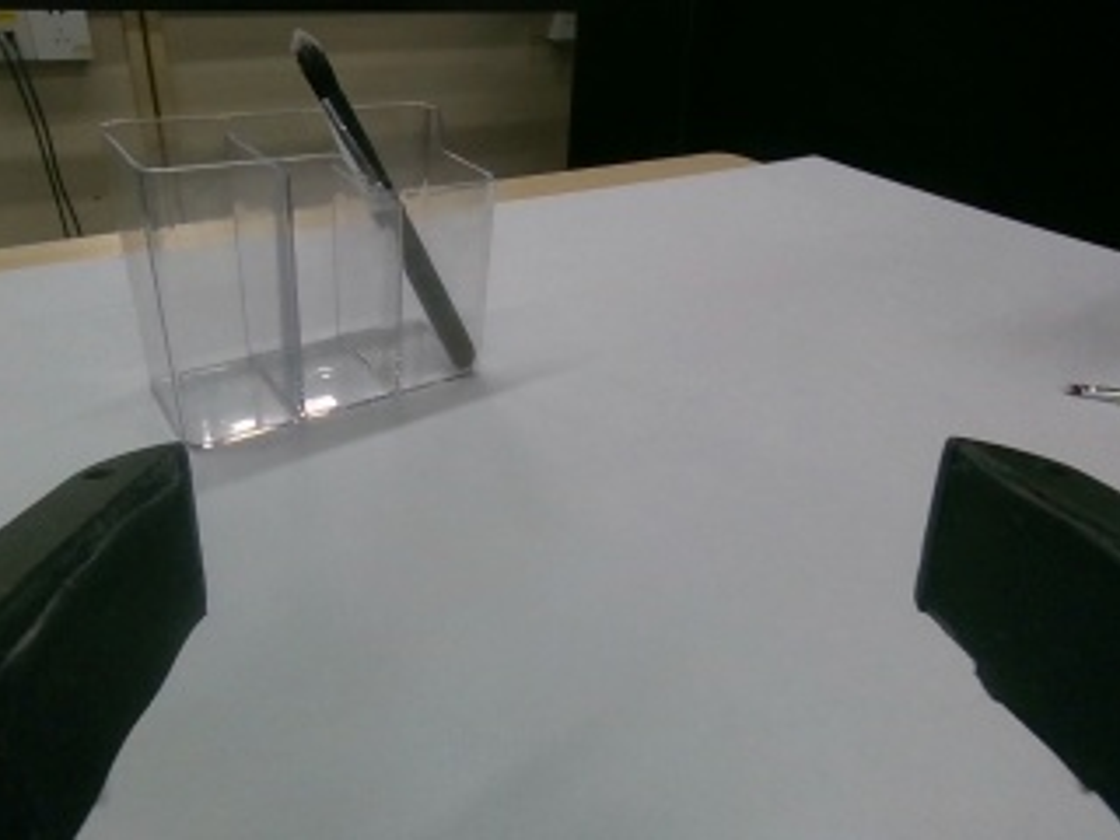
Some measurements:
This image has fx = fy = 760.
The true width of the organizer is 12.9 centimeters.
Relative to the camera, the organizer sits at a depth of 24.8 centimeters.
